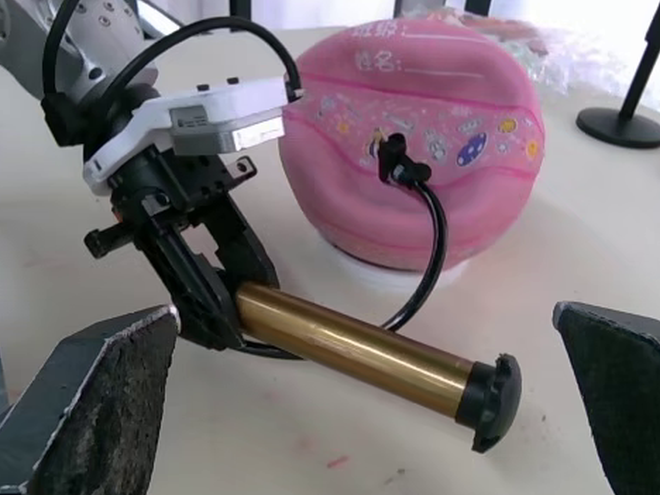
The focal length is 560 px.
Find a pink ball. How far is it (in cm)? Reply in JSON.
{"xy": [432, 82], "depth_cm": 34.0}
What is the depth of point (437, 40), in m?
0.334
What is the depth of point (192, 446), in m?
0.256
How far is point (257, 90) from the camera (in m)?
0.234
